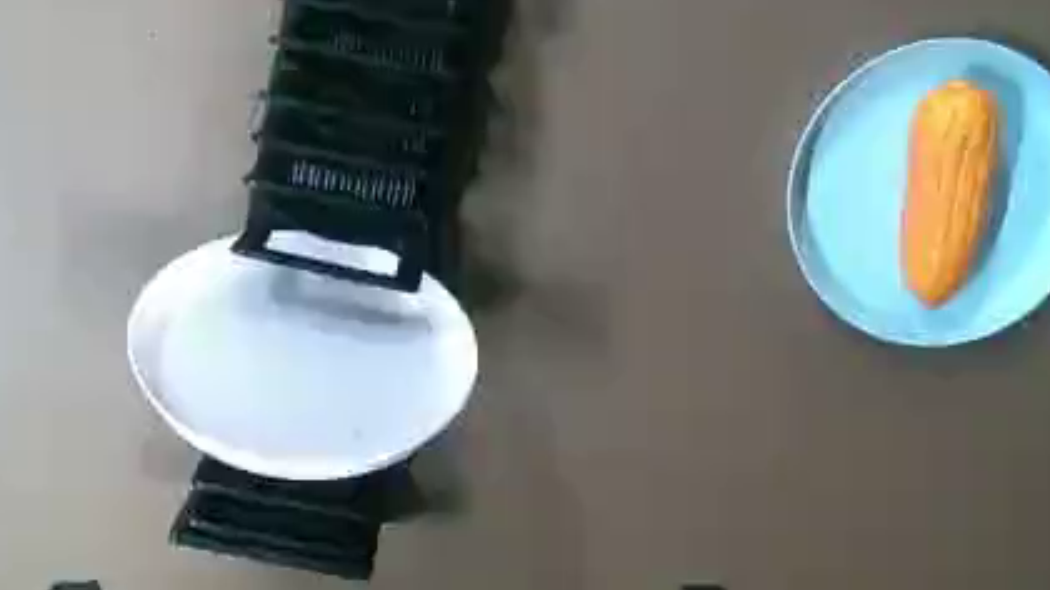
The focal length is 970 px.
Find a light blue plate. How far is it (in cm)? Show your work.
Pixel: (851, 163)
Opposite edges: (942, 38), (942, 343)
Apparent span = 343 - 38 = 305 px
True span: about 18.5 cm
Depth = focal length * true span / apparent span = 970 * 18.5 / 305 = 58.8 cm
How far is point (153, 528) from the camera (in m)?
0.638
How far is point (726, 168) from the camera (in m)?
0.594
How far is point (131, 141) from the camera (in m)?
0.597
